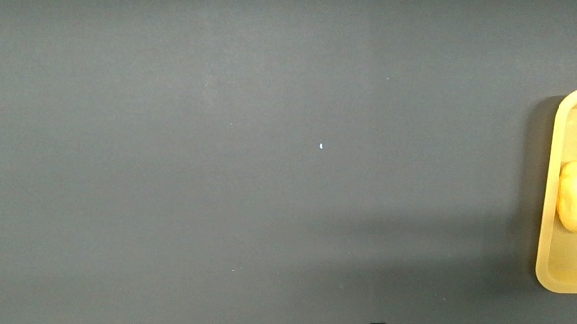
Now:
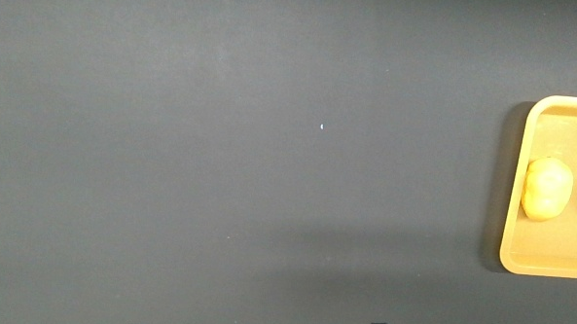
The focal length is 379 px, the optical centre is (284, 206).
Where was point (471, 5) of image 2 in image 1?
out of view
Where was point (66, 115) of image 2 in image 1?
[58, 158]
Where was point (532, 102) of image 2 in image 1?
[561, 97]
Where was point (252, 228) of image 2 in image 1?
[257, 259]
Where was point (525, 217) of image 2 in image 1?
[563, 228]
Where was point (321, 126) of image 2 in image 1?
[320, 146]
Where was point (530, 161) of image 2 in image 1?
[564, 163]
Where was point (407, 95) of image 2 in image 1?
[413, 103]
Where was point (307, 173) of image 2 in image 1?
[311, 197]
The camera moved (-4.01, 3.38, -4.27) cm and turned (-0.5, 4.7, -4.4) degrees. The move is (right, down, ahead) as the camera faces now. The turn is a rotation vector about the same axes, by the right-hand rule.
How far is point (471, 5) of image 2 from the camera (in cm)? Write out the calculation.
In image 1: out of view, so can't triangulate
Estimated depth: about 52.0 cm
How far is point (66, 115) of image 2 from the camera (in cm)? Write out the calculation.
In image 1: (58, 158)
Lens distortion: small
Without the rotation = (58, 158) rotated by (0.5, -4.7, 4.4) degrees = (18, 133)
Disparity in x = 18 - 66 = -48 px
Pixels from centre = 18 - 284 = -266 px
Depth = (focal length * move right - pixels from centre * move ahead) / disparity = (379 * (-4.01) - (-266) * (-4.27)) / (-48) = (-1519.79 - 1135.82) / (-48) = -2655.61 / (-48) = 55.3 cm
